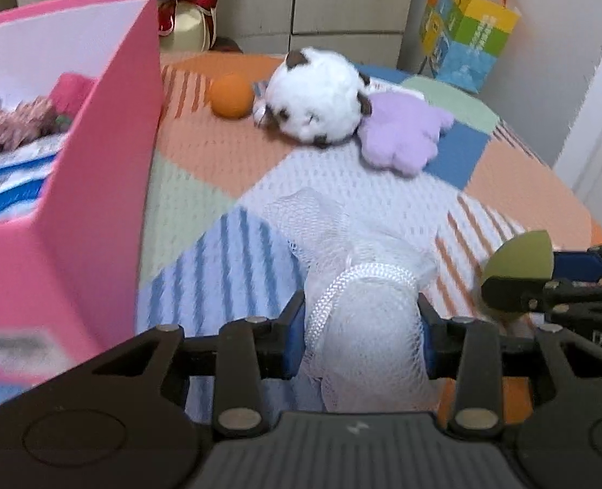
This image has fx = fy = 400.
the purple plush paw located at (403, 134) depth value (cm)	28.4
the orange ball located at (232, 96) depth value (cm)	32.3
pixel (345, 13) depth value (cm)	94.2
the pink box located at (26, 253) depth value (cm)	9.8
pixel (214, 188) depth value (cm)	27.5
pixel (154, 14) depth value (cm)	27.1
